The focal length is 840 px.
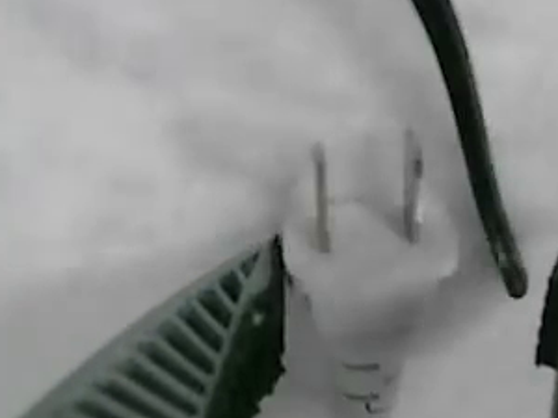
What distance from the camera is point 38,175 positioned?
0.124 meters

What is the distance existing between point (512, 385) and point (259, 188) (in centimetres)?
6.7

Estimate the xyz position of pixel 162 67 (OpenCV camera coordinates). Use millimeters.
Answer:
(-16, -19, 116)

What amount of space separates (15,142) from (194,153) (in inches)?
0.98

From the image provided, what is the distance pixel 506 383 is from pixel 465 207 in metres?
0.043

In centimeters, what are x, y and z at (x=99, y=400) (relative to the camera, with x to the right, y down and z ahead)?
(-2.0, 2.1, 10.0)

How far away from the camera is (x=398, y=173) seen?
0.132 meters

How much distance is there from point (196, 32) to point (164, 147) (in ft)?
0.062

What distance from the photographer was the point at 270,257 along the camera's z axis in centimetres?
12.2

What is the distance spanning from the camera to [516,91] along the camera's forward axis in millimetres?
124

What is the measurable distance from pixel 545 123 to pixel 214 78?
0.170ft

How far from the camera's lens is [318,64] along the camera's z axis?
0.119 metres

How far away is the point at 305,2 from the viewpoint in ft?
0.369

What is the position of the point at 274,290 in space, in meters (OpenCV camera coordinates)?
(-0.001, 0.011, 0.120)

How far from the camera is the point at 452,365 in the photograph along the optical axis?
15.7 cm

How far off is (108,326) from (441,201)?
57mm

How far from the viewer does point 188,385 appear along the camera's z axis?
10.2 cm

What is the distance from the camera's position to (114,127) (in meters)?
0.120
